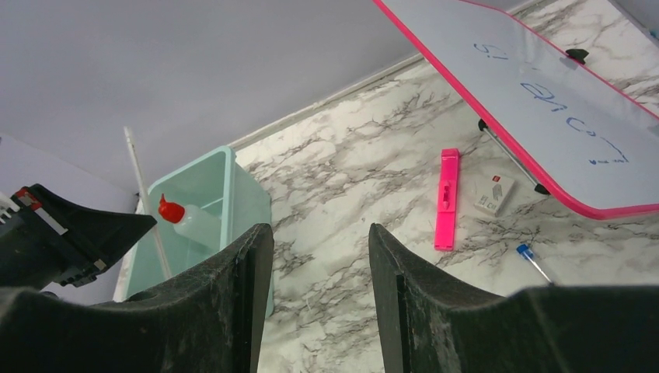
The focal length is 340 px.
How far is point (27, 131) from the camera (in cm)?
74.9
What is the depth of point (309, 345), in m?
0.494
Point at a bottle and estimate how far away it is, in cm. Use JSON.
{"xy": [197, 225], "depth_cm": 62.5}
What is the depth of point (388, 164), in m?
0.578
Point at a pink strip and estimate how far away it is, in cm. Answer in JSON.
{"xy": [600, 214], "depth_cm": 19.8}
